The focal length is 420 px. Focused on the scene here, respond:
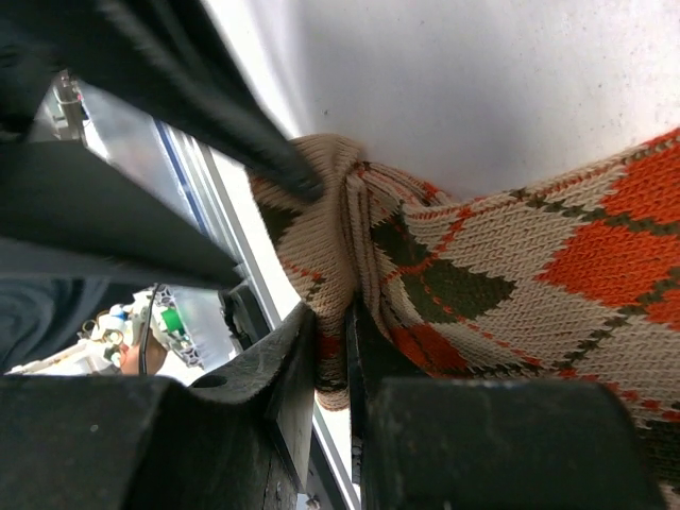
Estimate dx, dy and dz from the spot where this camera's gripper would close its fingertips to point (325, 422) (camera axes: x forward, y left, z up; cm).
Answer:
(12.8, 1.0, -9.4)

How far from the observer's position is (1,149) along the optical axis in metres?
0.10

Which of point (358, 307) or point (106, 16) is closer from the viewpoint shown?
point (106, 16)

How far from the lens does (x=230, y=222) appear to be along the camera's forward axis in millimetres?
265

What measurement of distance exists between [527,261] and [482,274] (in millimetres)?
11

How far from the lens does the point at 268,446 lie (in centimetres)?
6.2

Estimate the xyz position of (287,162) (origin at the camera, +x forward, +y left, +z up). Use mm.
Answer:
(105, 15, 23)

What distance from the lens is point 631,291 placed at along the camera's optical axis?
0.07 metres

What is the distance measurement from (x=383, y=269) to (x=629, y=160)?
0.244ft

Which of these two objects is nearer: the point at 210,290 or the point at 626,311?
the point at 626,311

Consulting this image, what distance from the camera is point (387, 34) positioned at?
0.347 ft

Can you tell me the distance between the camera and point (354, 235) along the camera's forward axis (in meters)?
0.13

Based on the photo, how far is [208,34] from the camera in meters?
0.11

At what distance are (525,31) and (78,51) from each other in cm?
8.0

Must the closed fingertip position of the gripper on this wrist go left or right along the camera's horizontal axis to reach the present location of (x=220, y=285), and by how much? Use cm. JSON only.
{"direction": "left", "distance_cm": 3.2}

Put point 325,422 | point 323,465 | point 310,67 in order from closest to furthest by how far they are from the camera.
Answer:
1. point 310,67
2. point 325,422
3. point 323,465

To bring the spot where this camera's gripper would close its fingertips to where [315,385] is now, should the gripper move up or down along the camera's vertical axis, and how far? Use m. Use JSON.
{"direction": "down", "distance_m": 0.021}

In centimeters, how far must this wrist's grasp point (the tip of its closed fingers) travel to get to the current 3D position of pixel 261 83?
9.4

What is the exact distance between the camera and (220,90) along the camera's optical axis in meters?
0.10

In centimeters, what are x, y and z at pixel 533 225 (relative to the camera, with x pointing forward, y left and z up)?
(7.9, -3.5, 0.5)

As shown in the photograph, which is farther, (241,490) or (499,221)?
(499,221)

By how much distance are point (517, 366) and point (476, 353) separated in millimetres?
11

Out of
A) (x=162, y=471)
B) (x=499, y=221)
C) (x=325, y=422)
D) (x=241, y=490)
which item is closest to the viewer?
(x=162, y=471)

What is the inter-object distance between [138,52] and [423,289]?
0.264 feet

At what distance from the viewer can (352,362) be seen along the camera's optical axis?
8.8cm

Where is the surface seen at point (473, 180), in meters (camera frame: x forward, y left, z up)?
(0.101, -0.030, 0.018)
